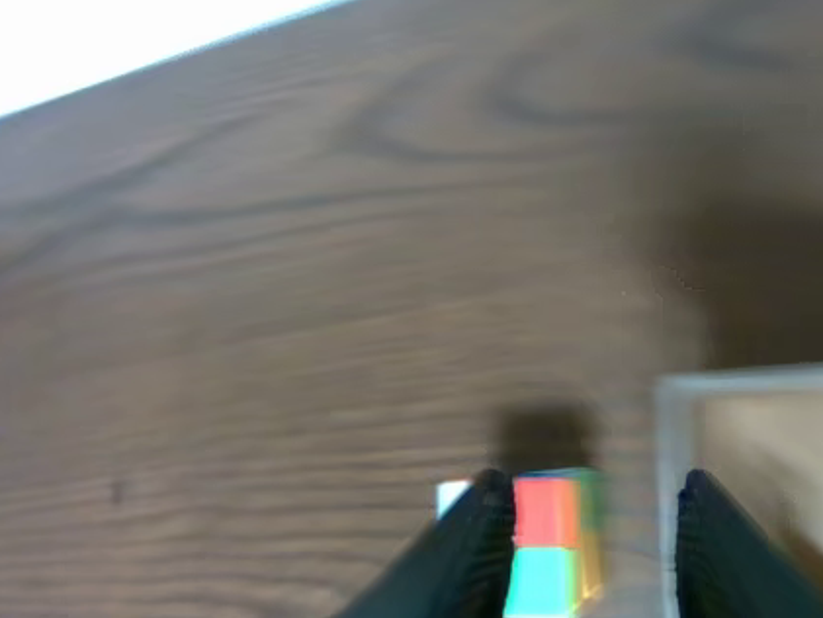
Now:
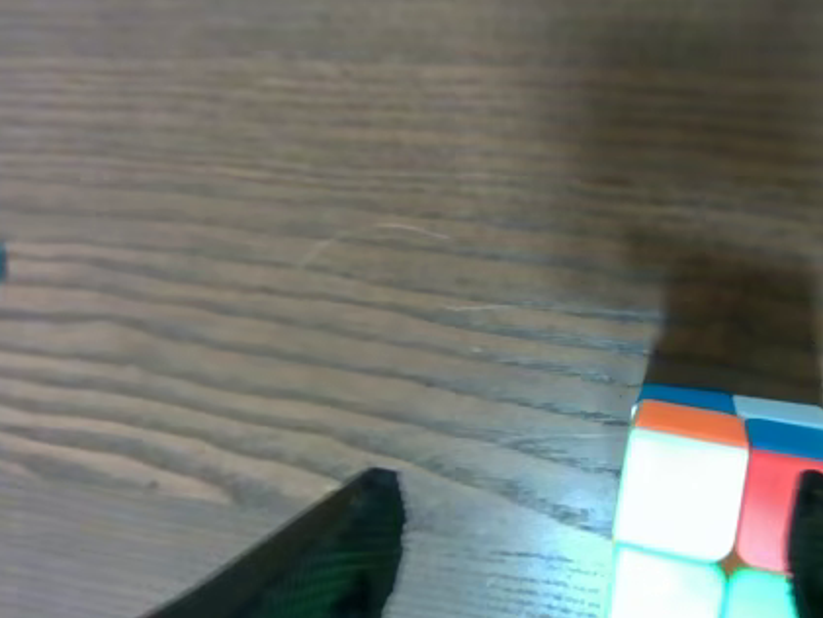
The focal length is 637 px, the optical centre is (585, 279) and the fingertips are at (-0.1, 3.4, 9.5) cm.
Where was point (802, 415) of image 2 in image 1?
[579, 472]
